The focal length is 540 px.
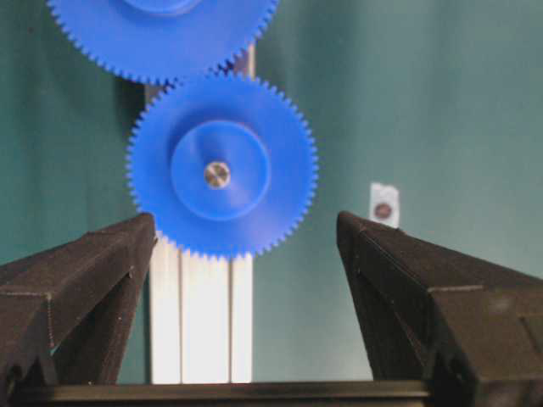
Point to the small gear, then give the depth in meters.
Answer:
(222,165), 0.258 meters

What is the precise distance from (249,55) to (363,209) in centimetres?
12.1

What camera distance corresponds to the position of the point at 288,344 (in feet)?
1.175

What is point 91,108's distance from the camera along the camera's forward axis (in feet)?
1.093

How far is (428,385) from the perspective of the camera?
9.3 cm

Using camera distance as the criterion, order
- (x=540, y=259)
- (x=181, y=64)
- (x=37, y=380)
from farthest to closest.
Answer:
(x=540, y=259)
(x=181, y=64)
(x=37, y=380)

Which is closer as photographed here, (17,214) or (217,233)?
(217,233)

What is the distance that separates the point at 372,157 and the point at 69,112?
0.625ft

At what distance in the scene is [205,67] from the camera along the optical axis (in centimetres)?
27.6

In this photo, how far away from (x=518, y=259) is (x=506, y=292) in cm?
28.5

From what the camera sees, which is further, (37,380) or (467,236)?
(467,236)

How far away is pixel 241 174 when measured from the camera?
27.5cm

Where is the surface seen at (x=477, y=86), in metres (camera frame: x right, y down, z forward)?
(0.132, -0.069, 0.328)

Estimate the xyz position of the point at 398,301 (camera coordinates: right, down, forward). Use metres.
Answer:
(0.028, 0.021, 0.109)

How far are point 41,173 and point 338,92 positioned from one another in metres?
0.192

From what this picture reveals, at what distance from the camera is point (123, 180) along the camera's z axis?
0.341 m

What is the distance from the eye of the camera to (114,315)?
137mm

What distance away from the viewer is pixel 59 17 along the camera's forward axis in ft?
0.900
